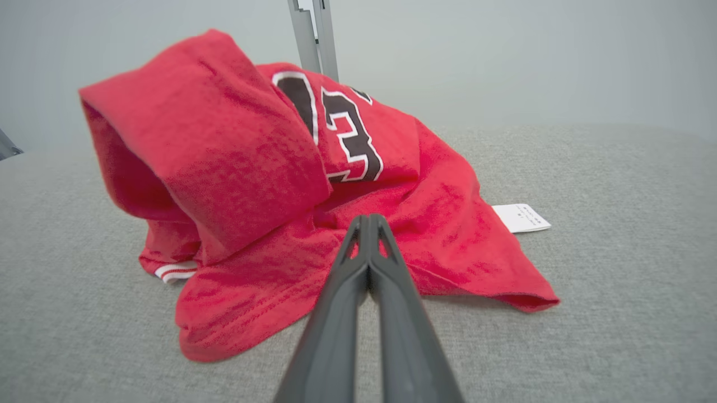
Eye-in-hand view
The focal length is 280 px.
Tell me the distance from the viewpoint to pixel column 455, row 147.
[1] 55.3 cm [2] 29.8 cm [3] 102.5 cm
2
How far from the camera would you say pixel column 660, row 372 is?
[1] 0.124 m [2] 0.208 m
1
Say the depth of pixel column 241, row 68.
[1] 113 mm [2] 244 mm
1
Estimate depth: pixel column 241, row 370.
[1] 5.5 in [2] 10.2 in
1
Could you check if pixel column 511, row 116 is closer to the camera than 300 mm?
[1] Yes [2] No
2
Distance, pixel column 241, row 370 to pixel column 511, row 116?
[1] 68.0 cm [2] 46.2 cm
1
